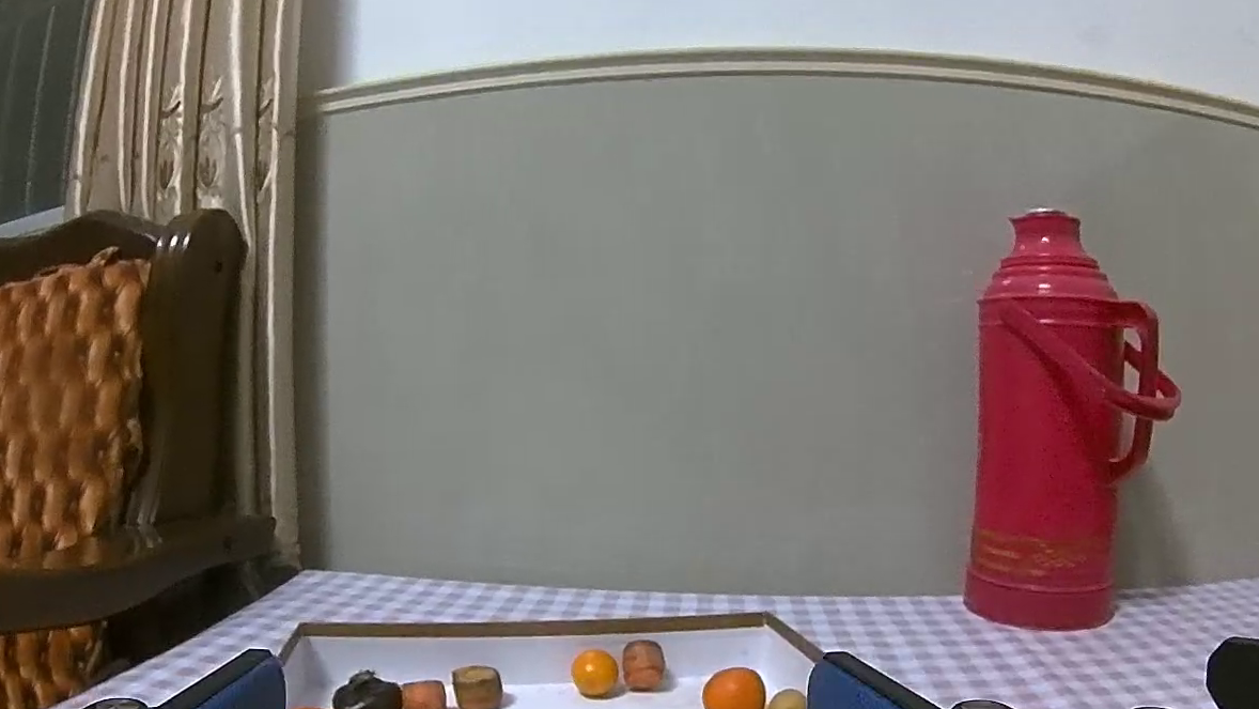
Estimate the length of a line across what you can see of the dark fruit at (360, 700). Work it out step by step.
True size ≈ 4.3 cm
Edges: (331, 701), (403, 699)
Size in pixels = √((403 − 331)² + (701 − 699)²) = 72 px
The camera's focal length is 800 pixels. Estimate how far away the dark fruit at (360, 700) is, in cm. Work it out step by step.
Distance from the camera = focal length × true size ÷ size in pixels = 800 × 4.3 ÷ 72 = 47.8 cm
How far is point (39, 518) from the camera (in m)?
0.71
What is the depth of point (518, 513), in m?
0.86
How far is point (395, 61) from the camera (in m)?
0.87
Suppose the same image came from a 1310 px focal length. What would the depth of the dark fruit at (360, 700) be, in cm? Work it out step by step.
Distance from the camera = focal length × true size ÷ size in pixels = 1310 × 4.3 ÷ 72 = 78.2 cm
